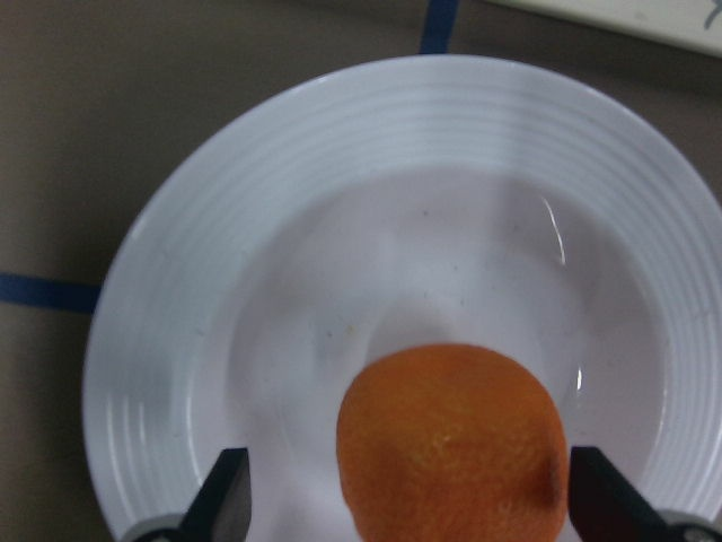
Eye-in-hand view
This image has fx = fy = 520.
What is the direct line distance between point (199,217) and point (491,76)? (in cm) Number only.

9.2

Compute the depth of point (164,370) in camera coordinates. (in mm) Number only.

160

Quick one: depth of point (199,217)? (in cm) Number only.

14.9

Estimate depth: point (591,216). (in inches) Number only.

6.6

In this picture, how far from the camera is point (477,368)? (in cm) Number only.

15.2

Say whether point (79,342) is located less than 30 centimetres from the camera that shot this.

Yes

